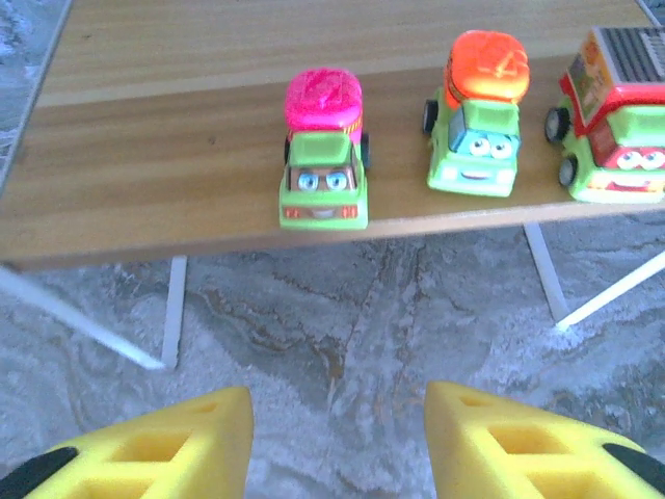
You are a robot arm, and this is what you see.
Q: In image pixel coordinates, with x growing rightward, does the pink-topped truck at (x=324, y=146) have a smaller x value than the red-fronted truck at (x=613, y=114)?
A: Yes
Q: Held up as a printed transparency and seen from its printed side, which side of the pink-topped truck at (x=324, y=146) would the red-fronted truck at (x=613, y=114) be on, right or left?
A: Right
